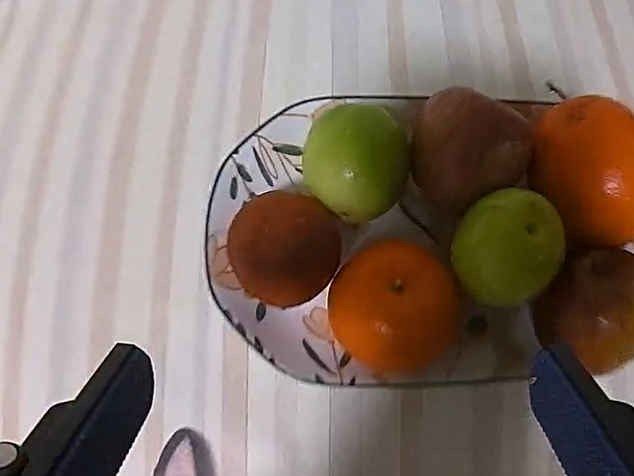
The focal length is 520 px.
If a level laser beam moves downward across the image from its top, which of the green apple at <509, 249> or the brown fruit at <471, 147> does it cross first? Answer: The brown fruit
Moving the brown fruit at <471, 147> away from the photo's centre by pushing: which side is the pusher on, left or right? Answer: Left
